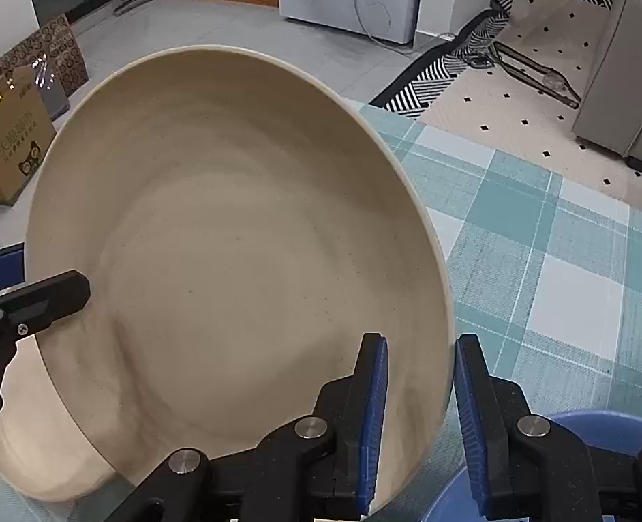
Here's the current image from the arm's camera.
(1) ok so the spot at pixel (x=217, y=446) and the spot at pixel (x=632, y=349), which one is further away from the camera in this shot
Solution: The spot at pixel (x=632, y=349)
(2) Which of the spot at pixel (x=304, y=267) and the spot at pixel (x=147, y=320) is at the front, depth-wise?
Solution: The spot at pixel (x=304, y=267)
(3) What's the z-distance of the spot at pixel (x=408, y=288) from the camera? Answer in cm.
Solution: 13.4cm
